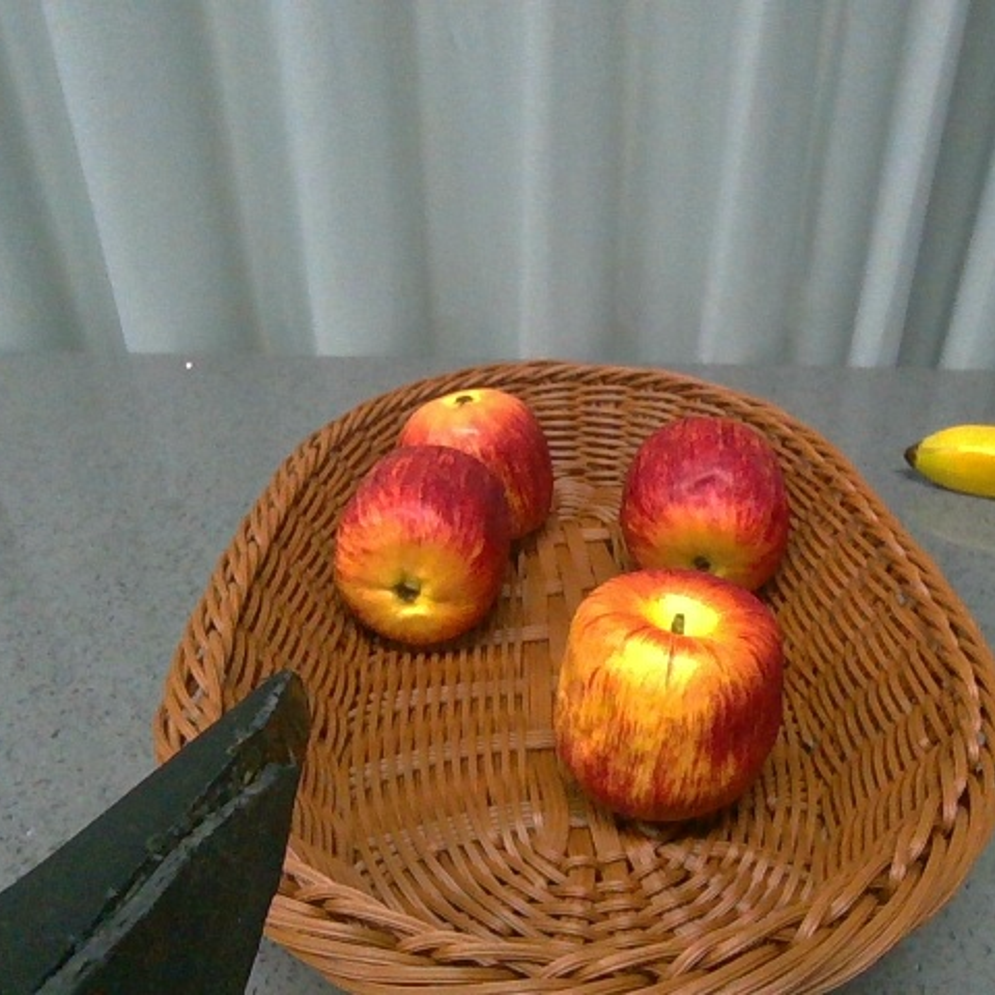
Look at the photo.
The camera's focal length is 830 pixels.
forward reach from the gripper tips to the red apple at <703, 506> = 20 cm.
Vertical gripper aim correction toward the brown wicker basket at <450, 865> (wrist cam) = Down.
required lateral move for the brown wicker basket = Left.
L/R of the red apple at <703, 506> w.r.t. gripper = Right.
end effector advance needed to reach the brown wicker basket = 8 cm.
